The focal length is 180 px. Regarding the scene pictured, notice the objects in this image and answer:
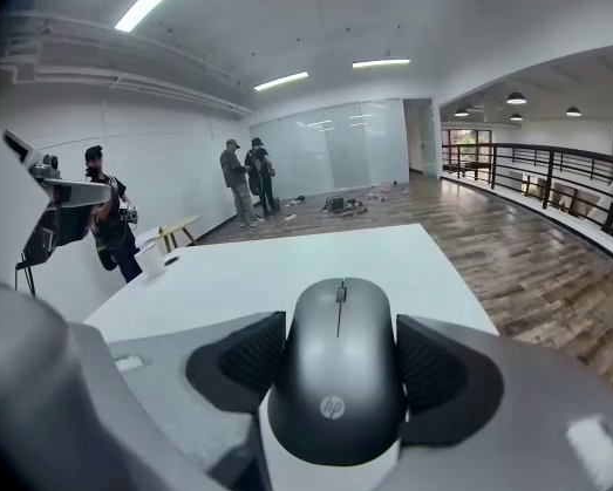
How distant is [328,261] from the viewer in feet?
1.118

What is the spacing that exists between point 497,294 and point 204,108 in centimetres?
533.7

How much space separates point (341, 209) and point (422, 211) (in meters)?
1.413

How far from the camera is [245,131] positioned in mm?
4454

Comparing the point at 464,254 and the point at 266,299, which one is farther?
the point at 464,254

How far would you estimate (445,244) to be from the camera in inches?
54.35

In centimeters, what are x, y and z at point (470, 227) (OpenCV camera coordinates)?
(182.0, -17.6, 147.3)

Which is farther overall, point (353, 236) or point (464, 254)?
point (464, 254)

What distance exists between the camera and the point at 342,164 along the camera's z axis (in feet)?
14.315

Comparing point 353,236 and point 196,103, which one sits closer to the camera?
point 353,236

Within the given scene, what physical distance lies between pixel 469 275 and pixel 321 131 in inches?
178.64

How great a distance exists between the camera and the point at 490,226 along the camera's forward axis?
135.1 cm

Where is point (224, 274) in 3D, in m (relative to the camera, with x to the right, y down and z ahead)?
(-0.182, 0.065, 0.388)

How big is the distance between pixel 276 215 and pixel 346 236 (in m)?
3.415

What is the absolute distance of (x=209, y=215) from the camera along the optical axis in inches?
138.97

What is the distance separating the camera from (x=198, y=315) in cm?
28.6

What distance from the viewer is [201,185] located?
3.307 m
